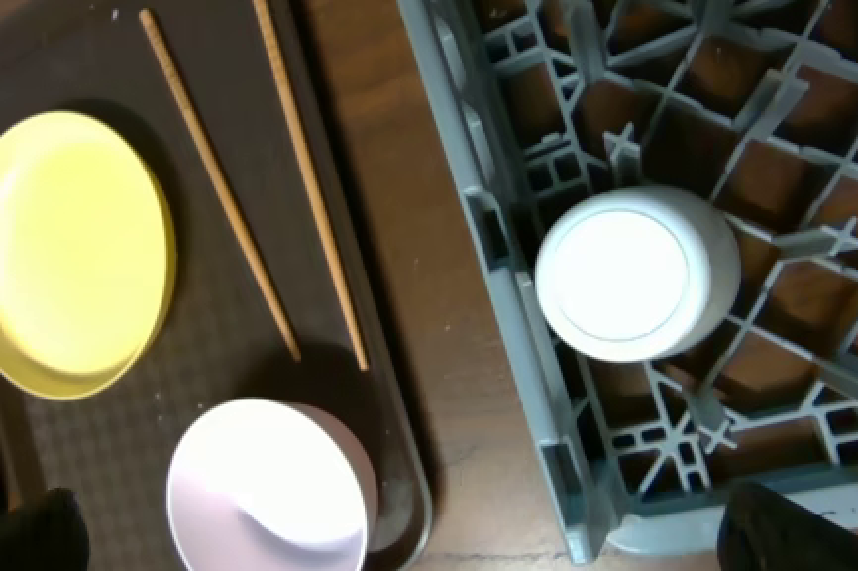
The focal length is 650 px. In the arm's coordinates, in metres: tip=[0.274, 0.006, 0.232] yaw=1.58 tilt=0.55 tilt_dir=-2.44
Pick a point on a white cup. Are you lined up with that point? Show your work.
White cup: pixel (641, 252)
Spot straight below the gripper: (537, 399)
Error right in the picture ≈ 0.034 m
Error up in the picture ≈ 0.051 m
Picture right, in the arm's axes = (cos(yaw), sin(yaw)) = (cos(1.58), sin(1.58)) = (-0.009, 1.000)
Picture up, in the arm's axes = (-sin(yaw), cos(yaw)) = (-1.000, -0.009)
Move = error right · picture right + error up · picture up = 0.034 · (-0.009, 1.000) + 0.051 · (-1.000, -0.009) = (-0.051, 0.034) m
New position = tip + move = (0.274, 0.006) + (-0.051, 0.034) = (0.223, 0.040) m
Distance to move = √((-0.051)² + 0.034²) = 0.061 m
Lined up (within 0.02 m)? 0.061 ≥ 0.02, so no
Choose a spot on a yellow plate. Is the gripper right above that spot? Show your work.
Yellow plate: pixel (64, 230)
Spot straight below the gripper: (537, 399)
Error right in the picture ≈ -0.328 m
Error up in the picture ≈ 0.078 m
Picture right, in the arm's axes = (cos(yaw), sin(yaw)) = (cos(1.58), sin(1.58)) = (-0.009, 1.000)
Picture up, in the arm's axes = (-sin(yaw), cos(yaw)) = (-1.000, -0.009)
Move = error right · picture right + error up · picture up = -0.328 · (-0.009, 1.000) + 0.078 · (-1.000, -0.009) = (-0.075, -0.329) m
New position = tip + move = (0.274, 0.006) + (-0.075, -0.329) = (0.199, -0.323) m
Distance to move = √((-0.075)² + (-0.329)²) = 0.337 m
Lined up (within 0.02 m)? 0.337 ≥ 0.02, so no
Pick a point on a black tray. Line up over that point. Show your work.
Black tray: pixel (64, 58)
Spot straight below the gripper: (537, 399)
Error right in the picture ≈ -0.327 m
Error up in the picture ≈ 0.194 m
Picture right, in the arm's axes = (cos(yaw), sin(yaw)) = (cos(1.58), sin(1.58)) = (-0.009, 1.000)
Picture up, in the arm's axes = (-sin(yaw), cos(yaw)) = (-1.000, -0.009)
Move = error right · picture right + error up · picture up = -0.327 · (-0.009, 1.000) + 0.194 · (-1.000, -0.009) = (-0.191, -0.329) m
New position = tip + move = (0.274, 0.006) + (-0.191, -0.329) = (0.083, -0.323) m
Distance to move = √((-0.191)² + (-0.329)²) = 0.380 m
Lined up before moving (within 0.02 m)? 0.380 ≥ 0.02, so no
